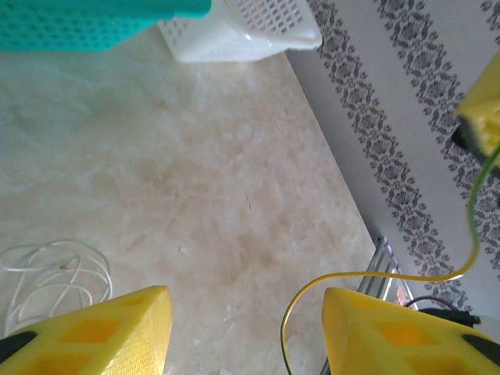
### hmm, the teal basket @ x=33, y=25... left of my hand or right?
Left.

### Quick one: depth of the teal basket @ x=33, y=25? Give it in millimeters.
190 millimeters.

### By how much, and which way, is the white basket @ x=240, y=30 off to the side of the gripper? Give it in millimeters.
7 millimeters left.

### Along the gripper's forward direction, how far do the fingertips have left to the white basket @ x=240, y=30? Give it in millimeters.
242 millimeters.

